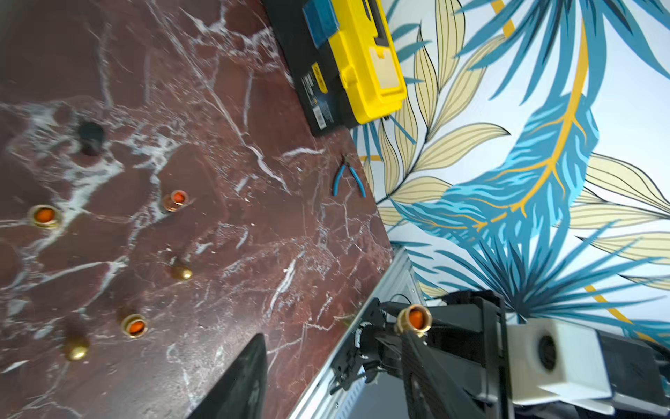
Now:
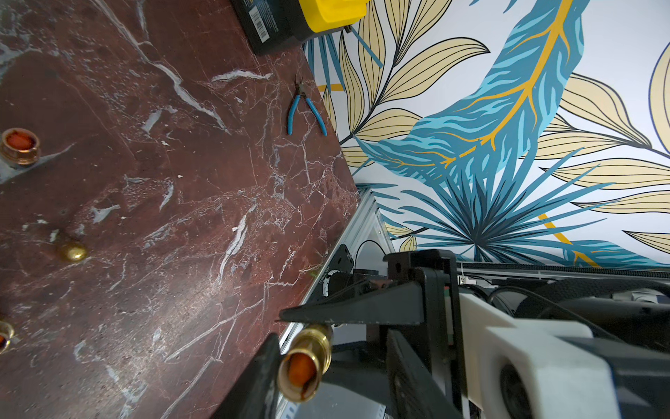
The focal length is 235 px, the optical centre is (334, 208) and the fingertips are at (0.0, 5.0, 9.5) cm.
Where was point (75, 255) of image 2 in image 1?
[186, 275]
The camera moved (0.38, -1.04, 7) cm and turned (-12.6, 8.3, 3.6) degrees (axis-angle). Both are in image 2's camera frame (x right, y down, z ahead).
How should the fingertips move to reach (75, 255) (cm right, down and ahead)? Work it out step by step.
In image 1: (186, 275)
Lens distortion: small
Corrected for the turn = (186, 275) rotated by (12.6, -8.3, -3.6) degrees = (145, 236)
Disparity in x = 145 - 75 = 70 px
Pixels from centre = 145 - 334 = -189 px
Depth = (focal length × move right - pixels from centre × move ahead) / disparity = (235 × 0.38 - (-189) × 7) / 70 = (89.3 - (-1323)) / 70 = 1412.3 / 70 = 20.2 cm
Right of the camera ≈ -22.4 cm
Down from the camera ≈ 3.8 cm
Offset = (right, down, depth) - fingertips = (-22.4, 3.8, 20.2) - (0.0, 5.0, 9.5) = (-22.4, -1.2, 10.7) cm
Between the fingers? no
